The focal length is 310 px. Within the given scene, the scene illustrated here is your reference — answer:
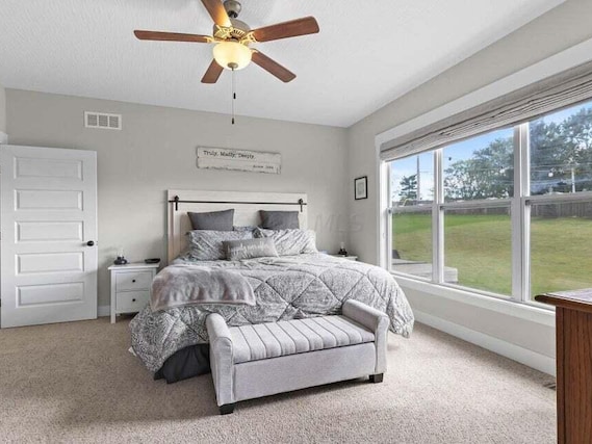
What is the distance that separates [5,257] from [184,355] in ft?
8.77

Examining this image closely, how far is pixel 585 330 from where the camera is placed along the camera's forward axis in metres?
0.72

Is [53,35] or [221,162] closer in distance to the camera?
[53,35]

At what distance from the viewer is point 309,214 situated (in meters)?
4.71

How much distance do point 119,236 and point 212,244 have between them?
4.23 feet

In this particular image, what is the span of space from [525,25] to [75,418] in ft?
13.2

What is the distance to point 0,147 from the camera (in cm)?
332

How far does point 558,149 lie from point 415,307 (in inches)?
80.2

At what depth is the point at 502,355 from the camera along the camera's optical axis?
256 cm

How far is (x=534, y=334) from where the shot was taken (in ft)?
7.63

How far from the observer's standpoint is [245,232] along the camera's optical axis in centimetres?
384

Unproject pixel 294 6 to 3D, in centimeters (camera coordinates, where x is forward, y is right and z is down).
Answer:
(221, -1, -152)

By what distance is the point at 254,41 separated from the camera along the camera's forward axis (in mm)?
2085

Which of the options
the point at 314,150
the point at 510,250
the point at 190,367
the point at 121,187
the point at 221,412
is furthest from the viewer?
the point at 314,150

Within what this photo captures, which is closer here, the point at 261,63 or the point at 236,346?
the point at 236,346

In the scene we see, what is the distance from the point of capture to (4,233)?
3.34 meters

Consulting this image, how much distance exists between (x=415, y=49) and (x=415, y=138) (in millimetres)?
964

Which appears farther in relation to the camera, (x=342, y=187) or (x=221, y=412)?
(x=342, y=187)

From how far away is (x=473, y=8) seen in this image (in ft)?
7.25

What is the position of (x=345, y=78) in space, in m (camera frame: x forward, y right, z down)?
(3.28, 0.52, -1.51)

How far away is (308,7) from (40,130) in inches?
132

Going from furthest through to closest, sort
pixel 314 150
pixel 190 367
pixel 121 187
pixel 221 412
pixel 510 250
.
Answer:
1. pixel 314 150
2. pixel 121 187
3. pixel 510 250
4. pixel 190 367
5. pixel 221 412

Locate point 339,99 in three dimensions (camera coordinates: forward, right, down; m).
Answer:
(3.83, 0.54, -1.50)
